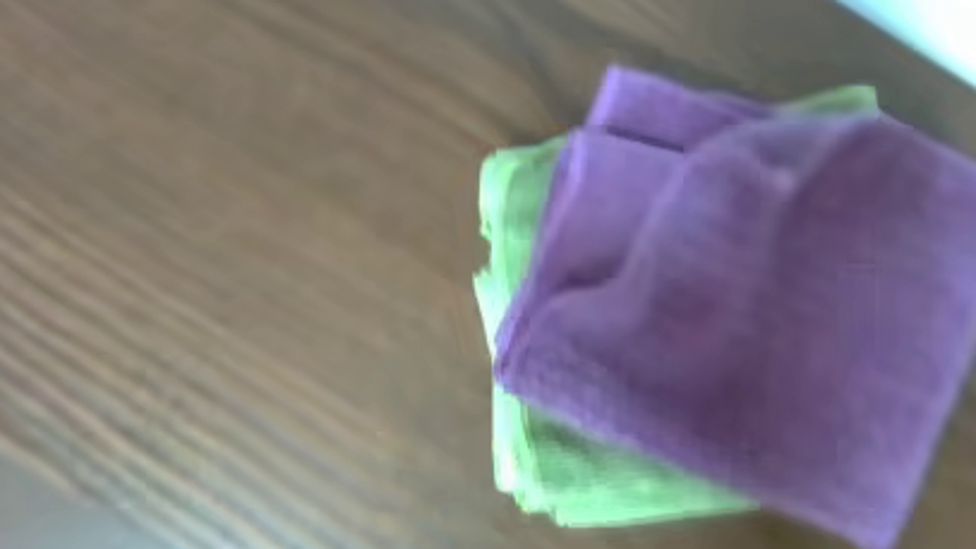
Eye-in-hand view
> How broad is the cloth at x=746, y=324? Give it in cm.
14.2 cm.
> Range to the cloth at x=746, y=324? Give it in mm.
242 mm.
